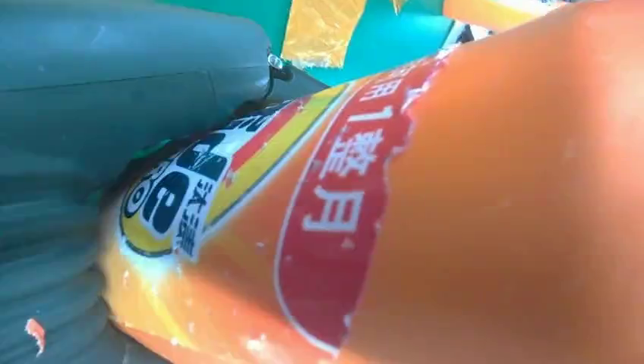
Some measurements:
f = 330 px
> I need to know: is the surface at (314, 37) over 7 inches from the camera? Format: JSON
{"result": true}
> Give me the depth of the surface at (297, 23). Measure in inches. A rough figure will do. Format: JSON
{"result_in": 15}
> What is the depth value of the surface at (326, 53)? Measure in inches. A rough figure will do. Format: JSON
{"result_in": 17}
